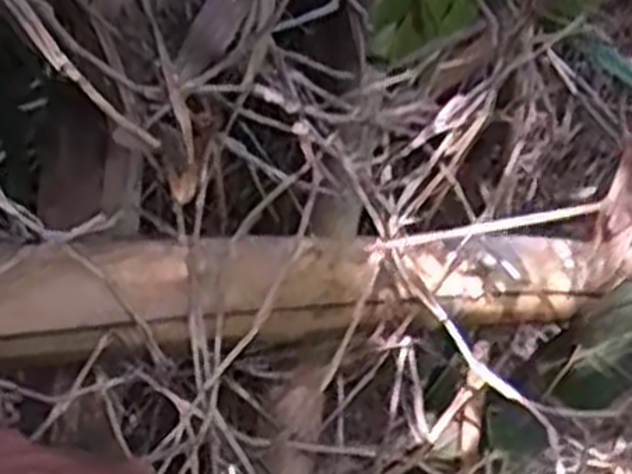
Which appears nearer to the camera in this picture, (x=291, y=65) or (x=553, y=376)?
(x=291, y=65)

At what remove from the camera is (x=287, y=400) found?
0.960 meters

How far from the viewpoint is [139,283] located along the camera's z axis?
658 millimetres

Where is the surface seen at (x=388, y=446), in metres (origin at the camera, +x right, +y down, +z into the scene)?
(0.059, 0.172, 0.855)

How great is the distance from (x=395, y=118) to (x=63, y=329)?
0.284 m

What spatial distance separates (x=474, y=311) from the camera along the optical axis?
0.899 meters

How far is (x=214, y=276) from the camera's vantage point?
69.7 cm

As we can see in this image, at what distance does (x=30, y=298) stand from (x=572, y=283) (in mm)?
545

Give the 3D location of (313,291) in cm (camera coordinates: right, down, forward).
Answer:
(-0.2, 3.9, 75.6)

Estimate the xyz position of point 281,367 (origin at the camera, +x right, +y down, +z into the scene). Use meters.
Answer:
(-0.030, 0.113, 0.904)

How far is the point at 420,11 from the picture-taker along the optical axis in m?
0.839

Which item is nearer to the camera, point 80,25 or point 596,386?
point 80,25

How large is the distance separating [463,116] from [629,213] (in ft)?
0.654

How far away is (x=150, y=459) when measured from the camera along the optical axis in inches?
26.48

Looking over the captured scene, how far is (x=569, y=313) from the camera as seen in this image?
0.992m

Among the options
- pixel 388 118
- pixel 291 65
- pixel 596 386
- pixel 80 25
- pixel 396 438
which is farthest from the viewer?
pixel 596 386

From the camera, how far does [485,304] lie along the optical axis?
2.951 ft

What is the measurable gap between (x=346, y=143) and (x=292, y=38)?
0.079m

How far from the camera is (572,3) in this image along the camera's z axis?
805mm

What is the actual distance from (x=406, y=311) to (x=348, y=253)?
0.215 ft

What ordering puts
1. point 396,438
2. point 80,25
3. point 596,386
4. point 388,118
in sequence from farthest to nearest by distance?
point 596,386, point 396,438, point 388,118, point 80,25

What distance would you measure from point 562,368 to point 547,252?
107 mm

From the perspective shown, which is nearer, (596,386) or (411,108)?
(411,108)
